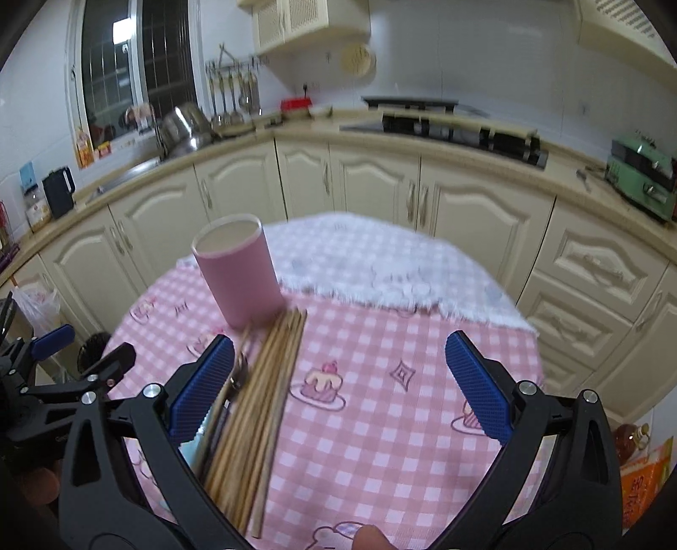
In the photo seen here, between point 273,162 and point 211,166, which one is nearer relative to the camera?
point 211,166

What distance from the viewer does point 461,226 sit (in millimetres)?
710

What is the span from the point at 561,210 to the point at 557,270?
17.0 cm

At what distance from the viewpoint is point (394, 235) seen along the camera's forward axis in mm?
429

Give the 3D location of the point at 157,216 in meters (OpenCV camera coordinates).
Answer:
(-0.795, -0.190, 0.920)

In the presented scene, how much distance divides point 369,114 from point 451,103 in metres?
0.626

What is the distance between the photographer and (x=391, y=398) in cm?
21.2

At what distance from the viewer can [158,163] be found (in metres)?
1.052

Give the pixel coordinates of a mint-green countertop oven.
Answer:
[640,180]

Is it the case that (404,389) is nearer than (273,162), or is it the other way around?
(404,389)

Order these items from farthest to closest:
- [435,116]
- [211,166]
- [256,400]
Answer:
[211,166] > [435,116] > [256,400]

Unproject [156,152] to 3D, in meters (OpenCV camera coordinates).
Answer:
(-1.121, -0.656, 1.194)

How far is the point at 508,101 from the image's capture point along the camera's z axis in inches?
31.63

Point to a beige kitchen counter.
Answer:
[295, 126]

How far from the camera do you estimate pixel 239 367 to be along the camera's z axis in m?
0.237

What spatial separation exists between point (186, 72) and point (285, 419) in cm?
195.7

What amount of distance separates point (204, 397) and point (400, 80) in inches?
58.58

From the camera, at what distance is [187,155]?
0.933 meters

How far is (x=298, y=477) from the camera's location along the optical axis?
0.154 metres
